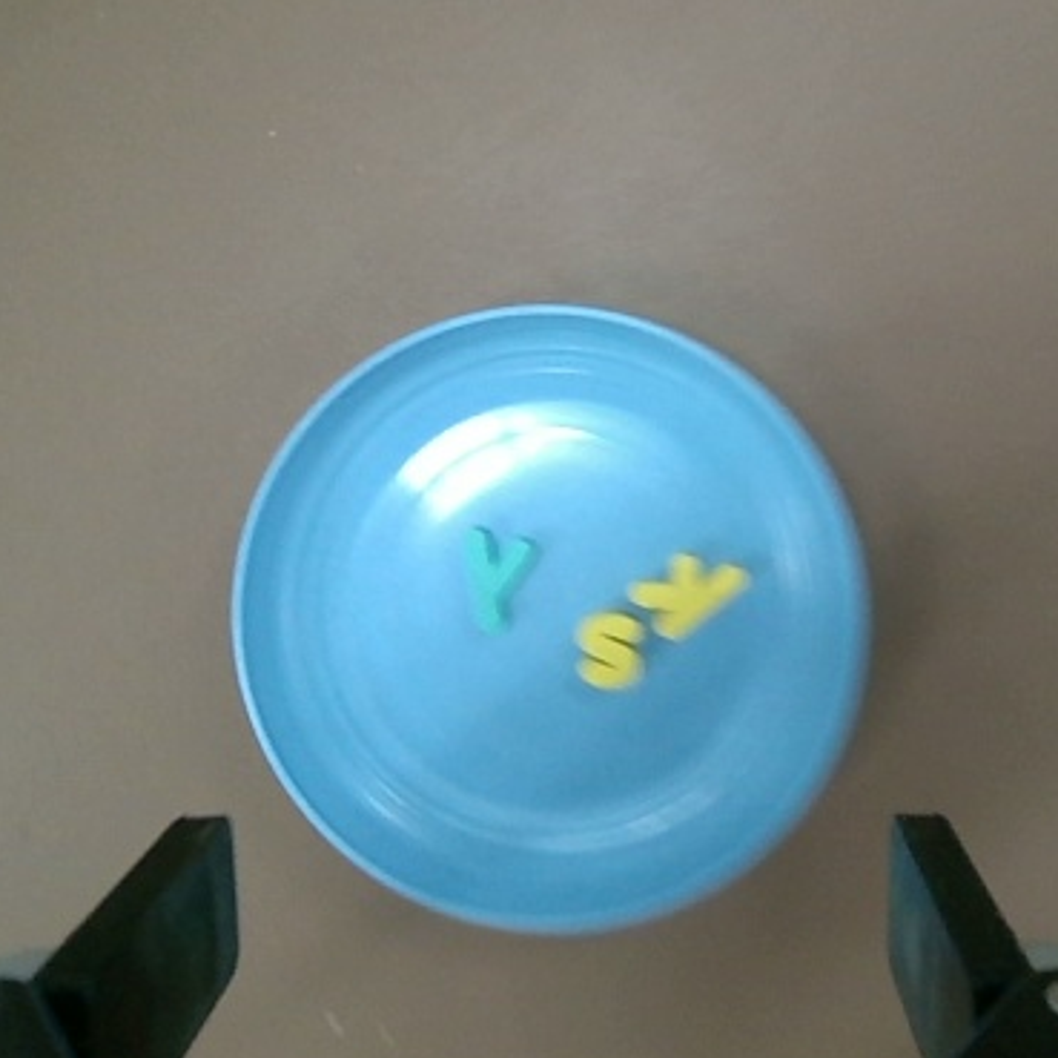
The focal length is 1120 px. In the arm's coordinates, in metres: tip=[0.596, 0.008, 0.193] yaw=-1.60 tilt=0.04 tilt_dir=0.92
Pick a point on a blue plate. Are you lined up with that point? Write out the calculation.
Blue plate: at (554, 606)
Going straight down, the gripper lands at: (627, 571)
Gap right in the image ≈ -0.024 m
Gap up in the image ≈ -0.011 m
Image right, in the arm's axes = (cos(yaw), sin(yaw)) = (cos(-1.60), sin(-1.60)) = (-0.029, -1.000)
Image up, in the arm's axes = (-sin(yaw), cos(yaw)) = (1.000, -0.029)
Move = gap right · image right + gap up · image up = -0.024 · (-0.029, -1.000) + (-0.011) · (1.000, -0.029) = (-0.010, 0.024) m
Goal = tip + move = (0.596, 0.008) + (-0.010, 0.024) = (0.586, 0.032) m
Distance to move = √((-0.010)² + 0.024²) = 0.026 m
Lined up (within 0.02 m)? 0.026 ≥ 0.02, so no
